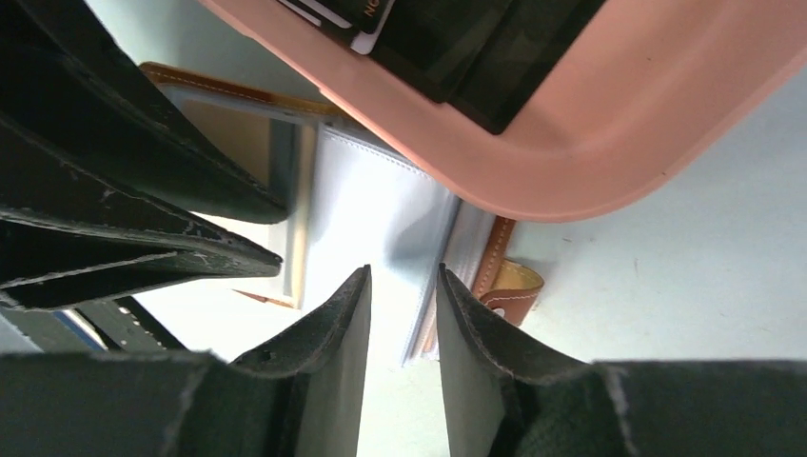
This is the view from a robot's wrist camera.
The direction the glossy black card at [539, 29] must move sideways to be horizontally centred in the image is left.
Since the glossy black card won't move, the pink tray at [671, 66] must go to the left in the image to meet it.
